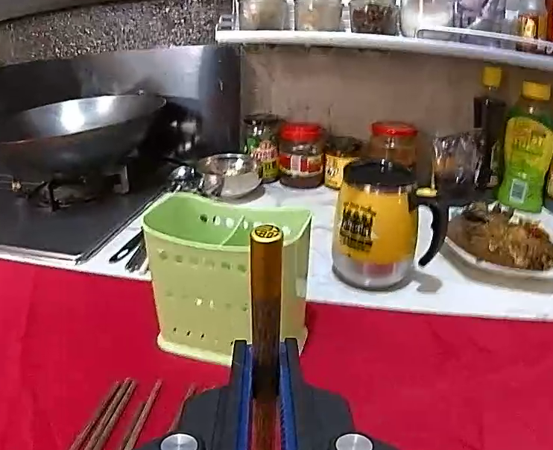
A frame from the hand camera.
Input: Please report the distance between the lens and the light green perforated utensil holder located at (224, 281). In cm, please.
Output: 38 centimetres
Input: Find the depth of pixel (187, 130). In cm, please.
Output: 92 centimetres
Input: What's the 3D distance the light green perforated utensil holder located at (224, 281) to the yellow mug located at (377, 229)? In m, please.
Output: 0.20 metres
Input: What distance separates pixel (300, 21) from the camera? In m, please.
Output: 0.71 metres
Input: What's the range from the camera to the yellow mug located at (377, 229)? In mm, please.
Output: 500 millimetres
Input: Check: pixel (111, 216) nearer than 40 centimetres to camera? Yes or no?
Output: No
